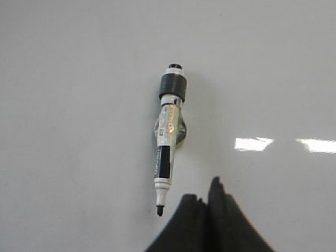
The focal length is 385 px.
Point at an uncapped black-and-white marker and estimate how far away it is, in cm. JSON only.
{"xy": [167, 138], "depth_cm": 34.1}
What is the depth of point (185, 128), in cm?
36.3
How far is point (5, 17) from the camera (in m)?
0.380
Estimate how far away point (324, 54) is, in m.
0.373
